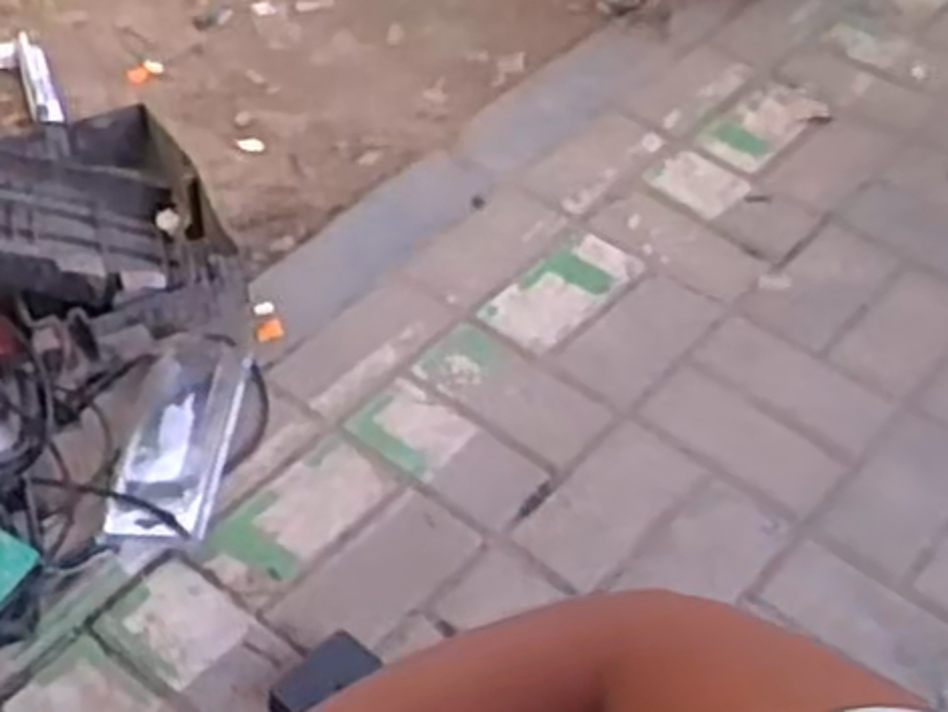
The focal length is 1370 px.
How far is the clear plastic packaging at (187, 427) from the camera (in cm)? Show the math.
Edge pixels: (213, 338), (147, 541)
True span ≈ 19.7 cm
Span in pixels = √((213 - 147)² + (541 - 338)²) = 213 px
Depth = focal length × true span / span in pixels = 1370 × 19.7 / 213 = 126.7 cm
